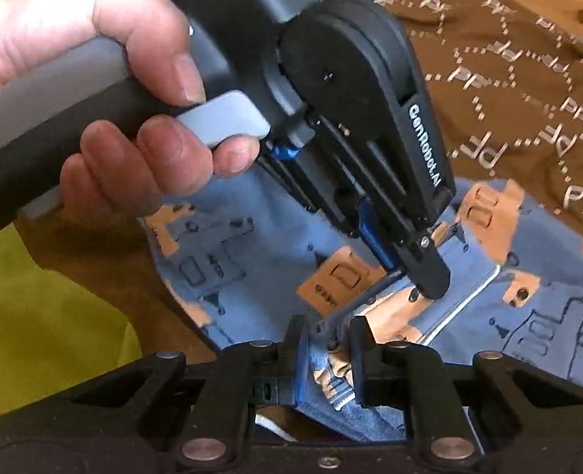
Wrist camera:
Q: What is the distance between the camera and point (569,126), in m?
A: 0.31
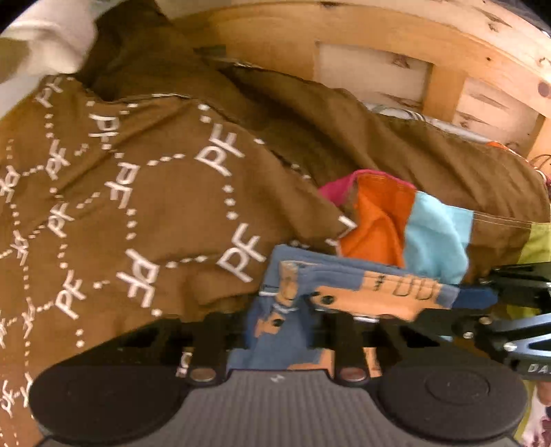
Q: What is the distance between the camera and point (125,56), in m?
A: 0.16
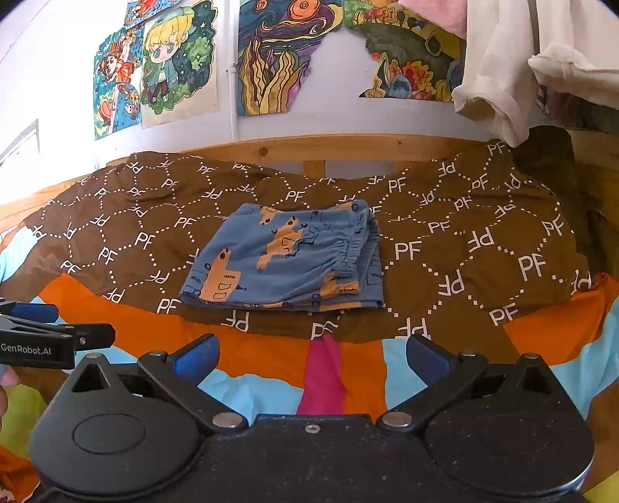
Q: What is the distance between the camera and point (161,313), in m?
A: 0.31
